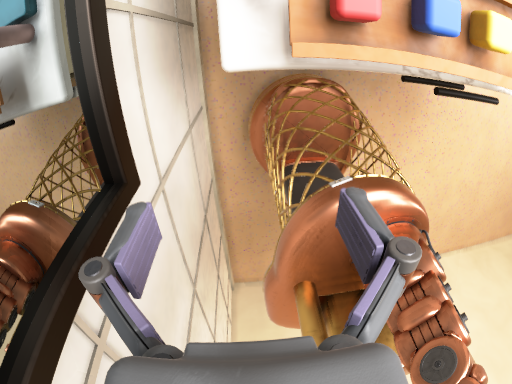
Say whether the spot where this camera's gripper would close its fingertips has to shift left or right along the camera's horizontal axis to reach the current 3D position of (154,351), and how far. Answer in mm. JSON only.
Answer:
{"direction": "left", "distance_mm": 24}

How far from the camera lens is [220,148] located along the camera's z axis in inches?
55.55

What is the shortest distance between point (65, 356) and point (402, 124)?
1.695 metres

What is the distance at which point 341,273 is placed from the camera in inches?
21.73

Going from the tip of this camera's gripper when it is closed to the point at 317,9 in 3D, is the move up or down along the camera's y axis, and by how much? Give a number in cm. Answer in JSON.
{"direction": "up", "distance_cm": 22.8}

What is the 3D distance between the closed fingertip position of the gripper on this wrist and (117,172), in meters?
0.238

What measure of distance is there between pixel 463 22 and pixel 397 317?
1.506 ft

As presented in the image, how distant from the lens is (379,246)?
0.093 meters

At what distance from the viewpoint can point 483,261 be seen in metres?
1.866

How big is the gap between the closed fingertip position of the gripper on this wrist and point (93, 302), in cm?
27.9

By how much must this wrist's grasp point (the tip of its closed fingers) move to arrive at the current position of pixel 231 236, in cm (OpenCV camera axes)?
(-16.0, 28.8, 161.9)

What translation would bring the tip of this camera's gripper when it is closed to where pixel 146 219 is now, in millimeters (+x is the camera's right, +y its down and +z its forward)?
(-48, 2, -17)

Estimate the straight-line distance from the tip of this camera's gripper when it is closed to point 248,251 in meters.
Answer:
1.753

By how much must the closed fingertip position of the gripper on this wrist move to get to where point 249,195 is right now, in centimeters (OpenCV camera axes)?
(-3.4, 1.0, 144.9)

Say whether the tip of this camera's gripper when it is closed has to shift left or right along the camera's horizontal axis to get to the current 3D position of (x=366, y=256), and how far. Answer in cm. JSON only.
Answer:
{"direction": "right", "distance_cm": 5.1}

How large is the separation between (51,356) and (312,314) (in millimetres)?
459

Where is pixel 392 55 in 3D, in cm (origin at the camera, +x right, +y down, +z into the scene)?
(16.1, -16.1, 25.4)

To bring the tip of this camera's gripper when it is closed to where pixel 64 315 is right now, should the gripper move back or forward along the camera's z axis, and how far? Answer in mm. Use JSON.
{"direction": "forward", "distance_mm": 22}

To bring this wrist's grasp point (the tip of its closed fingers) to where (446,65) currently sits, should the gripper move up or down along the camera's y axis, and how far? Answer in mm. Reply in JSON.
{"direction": "up", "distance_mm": 171}

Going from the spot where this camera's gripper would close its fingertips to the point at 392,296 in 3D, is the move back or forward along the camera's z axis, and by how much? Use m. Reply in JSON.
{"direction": "back", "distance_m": 0.056}
